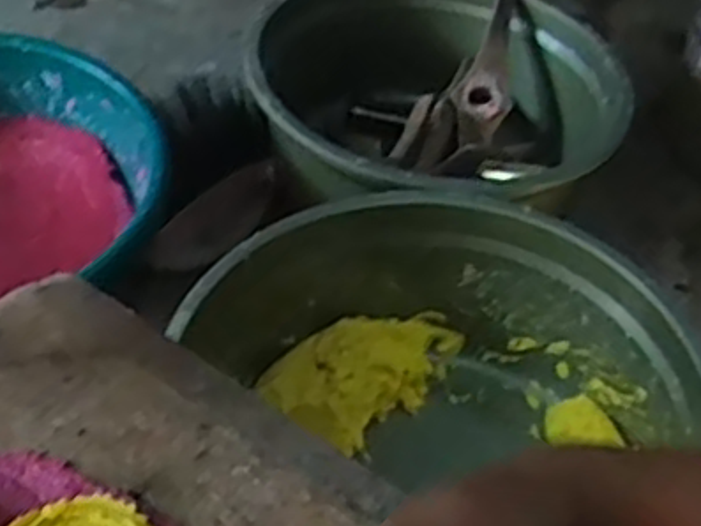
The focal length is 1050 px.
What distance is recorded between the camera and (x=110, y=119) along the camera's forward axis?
1072 millimetres

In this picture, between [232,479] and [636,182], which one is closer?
[232,479]

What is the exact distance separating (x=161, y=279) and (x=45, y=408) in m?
0.52

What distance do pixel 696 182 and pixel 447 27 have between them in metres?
0.35

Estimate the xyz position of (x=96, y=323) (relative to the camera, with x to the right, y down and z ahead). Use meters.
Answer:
(-0.148, 0.035, 0.614)

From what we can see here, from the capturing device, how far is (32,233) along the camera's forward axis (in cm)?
101.5

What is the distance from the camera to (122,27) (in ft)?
4.63

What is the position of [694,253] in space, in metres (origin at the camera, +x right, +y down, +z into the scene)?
(0.395, -0.012, 1.207)

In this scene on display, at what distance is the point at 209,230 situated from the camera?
115.7 cm

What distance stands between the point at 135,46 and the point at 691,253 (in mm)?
761

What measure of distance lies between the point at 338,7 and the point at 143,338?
2.567 ft

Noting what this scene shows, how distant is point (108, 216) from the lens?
1035 mm

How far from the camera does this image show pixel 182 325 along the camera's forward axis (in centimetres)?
82.1

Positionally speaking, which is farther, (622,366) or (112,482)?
(622,366)

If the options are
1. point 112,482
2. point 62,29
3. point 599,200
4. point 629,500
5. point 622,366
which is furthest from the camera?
point 62,29

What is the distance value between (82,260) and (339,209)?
0.28m

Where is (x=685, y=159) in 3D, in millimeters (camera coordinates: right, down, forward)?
(407, -125, 1265)

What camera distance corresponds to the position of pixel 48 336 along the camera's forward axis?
604 mm

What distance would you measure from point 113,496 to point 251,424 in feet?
0.28

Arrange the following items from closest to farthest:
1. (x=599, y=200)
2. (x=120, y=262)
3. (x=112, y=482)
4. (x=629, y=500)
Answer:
(x=629, y=500), (x=112, y=482), (x=120, y=262), (x=599, y=200)

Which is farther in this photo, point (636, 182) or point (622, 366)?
point (636, 182)

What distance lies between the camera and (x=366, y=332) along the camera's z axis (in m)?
0.94

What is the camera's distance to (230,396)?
59.1cm
